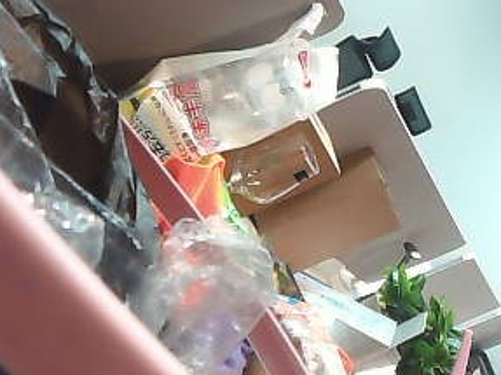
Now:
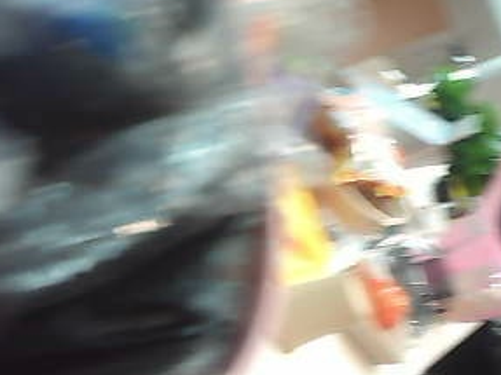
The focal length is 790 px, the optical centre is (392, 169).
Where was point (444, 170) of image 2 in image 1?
[394, 371]
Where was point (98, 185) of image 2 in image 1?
out of view
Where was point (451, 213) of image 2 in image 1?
out of view
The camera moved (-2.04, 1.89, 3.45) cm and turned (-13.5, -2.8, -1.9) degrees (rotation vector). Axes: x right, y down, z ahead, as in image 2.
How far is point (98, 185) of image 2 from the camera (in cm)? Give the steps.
In image 1: out of view, so can't triangulate
Estimated depth ≈ 15.4 cm
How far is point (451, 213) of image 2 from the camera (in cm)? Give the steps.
In image 1: out of view, so can't triangulate
Estimated depth ≈ 159.8 cm
